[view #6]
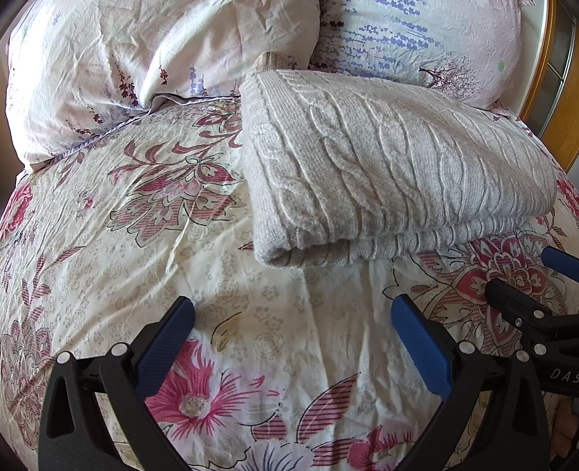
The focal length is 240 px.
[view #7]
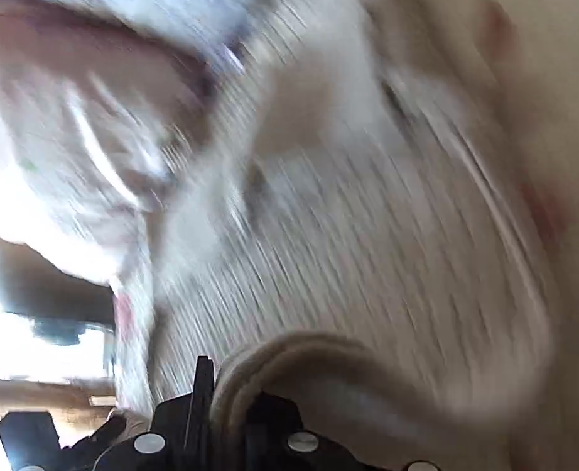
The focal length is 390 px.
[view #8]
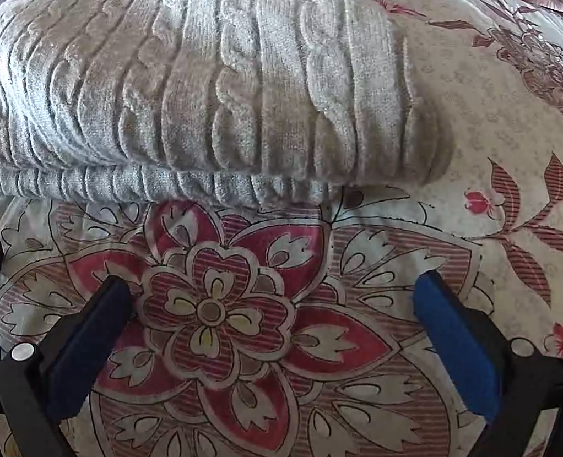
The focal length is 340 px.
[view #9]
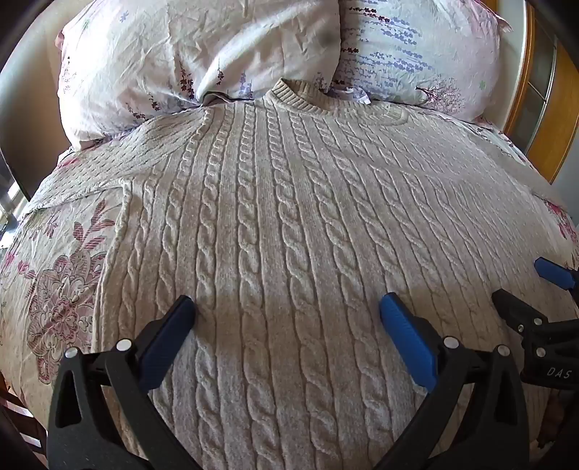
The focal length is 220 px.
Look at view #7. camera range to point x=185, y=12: 0.32 metres
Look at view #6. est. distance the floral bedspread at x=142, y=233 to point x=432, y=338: 0.17 metres
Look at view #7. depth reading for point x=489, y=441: 0.14 metres
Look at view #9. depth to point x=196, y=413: 0.07 metres
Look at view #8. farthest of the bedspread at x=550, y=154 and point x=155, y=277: The bedspread at x=550, y=154
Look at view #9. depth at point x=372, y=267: 0.12 metres
